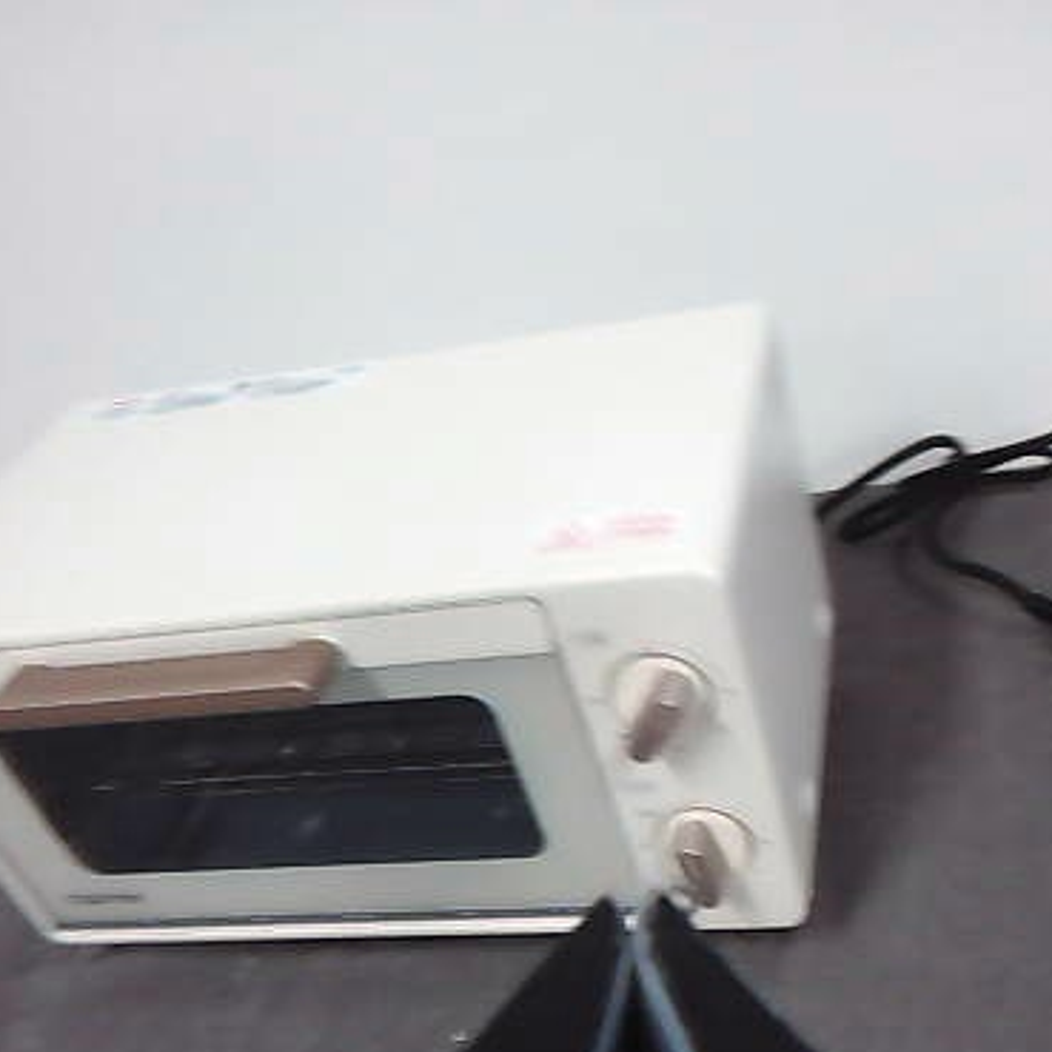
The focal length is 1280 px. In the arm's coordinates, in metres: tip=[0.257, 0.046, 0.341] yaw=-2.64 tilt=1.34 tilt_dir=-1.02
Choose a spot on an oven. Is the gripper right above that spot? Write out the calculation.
Oven: at (389, 642)
Where the gripper would land: below the picture
Error right in the picture ≈ -0.113 m
Error up in the picture ≈ 0.284 m
Picture right, in the arm's axes = (cos(yaw), sin(yaw)) = (cos(-2.64), sin(-2.64)) = (-0.877, -0.481)
Picture up, in the arm's axes = (-sin(yaw), cos(yaw)) = (0.481, -0.877)
Move = error right × picture right + error up × picture up = -0.113 × (-0.877, -0.481) + 0.284 × (0.481, -0.877) = (0.236, -0.195) m
Goal = tip + move = (0.257, 0.046) + (0.236, -0.195) = (0.493, -0.149) m
Length of the move = √(0.236² + (-0.195)²) = 0.306 m
Lined up (within 0.02 m)? 0.306 ≥ 0.02, so no
